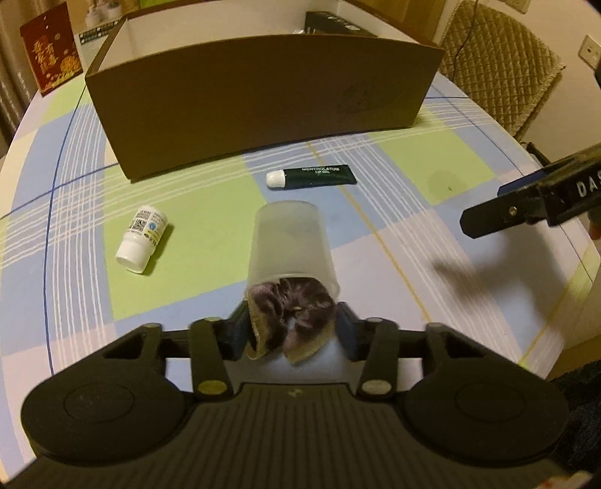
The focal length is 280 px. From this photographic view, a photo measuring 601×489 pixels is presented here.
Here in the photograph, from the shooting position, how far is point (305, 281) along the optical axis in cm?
15.0

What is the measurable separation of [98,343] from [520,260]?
39.4 centimetres

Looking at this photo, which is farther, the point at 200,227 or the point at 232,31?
the point at 232,31

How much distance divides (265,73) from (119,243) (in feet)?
0.60

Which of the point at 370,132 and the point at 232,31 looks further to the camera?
the point at 232,31

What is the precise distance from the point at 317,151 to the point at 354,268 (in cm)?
13.3

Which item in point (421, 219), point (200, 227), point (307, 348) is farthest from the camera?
point (421, 219)

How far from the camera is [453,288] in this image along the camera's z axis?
8.07 inches

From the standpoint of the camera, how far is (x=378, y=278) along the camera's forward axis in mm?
207

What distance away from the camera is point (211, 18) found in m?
0.30

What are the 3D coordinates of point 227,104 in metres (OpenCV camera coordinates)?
(-0.055, -0.112, 0.209)

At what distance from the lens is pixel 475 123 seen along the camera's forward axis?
1.184 ft

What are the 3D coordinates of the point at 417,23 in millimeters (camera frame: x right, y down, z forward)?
(444, -780, 712)

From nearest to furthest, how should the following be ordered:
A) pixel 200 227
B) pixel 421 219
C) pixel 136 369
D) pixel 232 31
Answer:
1. pixel 136 369
2. pixel 200 227
3. pixel 421 219
4. pixel 232 31

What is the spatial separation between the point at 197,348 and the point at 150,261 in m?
0.14

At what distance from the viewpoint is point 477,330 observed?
0.608ft

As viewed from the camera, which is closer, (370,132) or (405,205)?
(405,205)

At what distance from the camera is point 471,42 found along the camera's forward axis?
604mm

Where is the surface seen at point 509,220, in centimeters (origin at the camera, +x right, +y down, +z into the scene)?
(11.9, -1.0, 12.1)

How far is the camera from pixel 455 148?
312mm

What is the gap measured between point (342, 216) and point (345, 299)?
74mm

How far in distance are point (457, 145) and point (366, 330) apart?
329mm

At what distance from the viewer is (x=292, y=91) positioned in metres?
0.22
